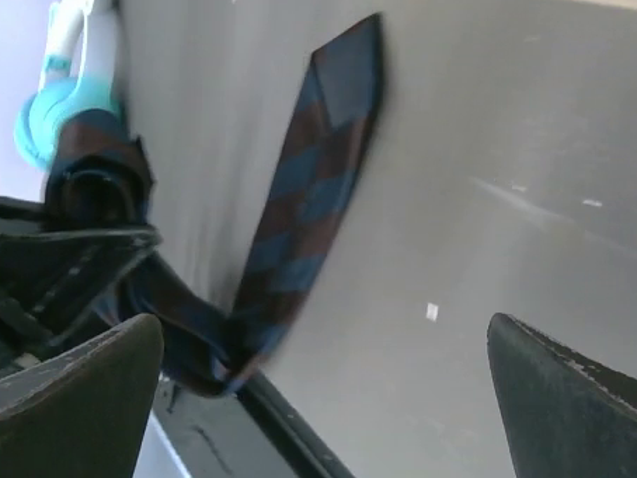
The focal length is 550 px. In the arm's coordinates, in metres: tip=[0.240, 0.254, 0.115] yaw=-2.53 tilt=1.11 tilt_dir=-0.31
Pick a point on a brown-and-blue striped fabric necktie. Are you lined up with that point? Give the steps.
Brown-and-blue striped fabric necktie: pixel (215, 349)
Where the gripper would land if lowered straight down: (529, 290)
Gap right in the picture ~ -0.218 m
Gap up in the picture ~ -0.065 m
Picture right, in the arm's axes = (cos(yaw), sin(yaw)) = (cos(-2.53), sin(-2.53)) = (-0.819, -0.574)
Picture up, in the arm's axes = (-sin(yaw), cos(yaw)) = (0.574, -0.819)
Move = gap right * picture right + gap up * picture up = -0.218 * (-0.819, -0.574) + (-0.065) * (0.574, -0.819) = (0.141, 0.178) m
Target = tip + move = (0.240, 0.254) + (0.141, 0.178) = (0.381, 0.432) m
Length of the move = sqrt(0.141**2 + 0.178**2) = 0.227 m
Lined up (within 0.02 m)? 0.227 >= 0.02, so no
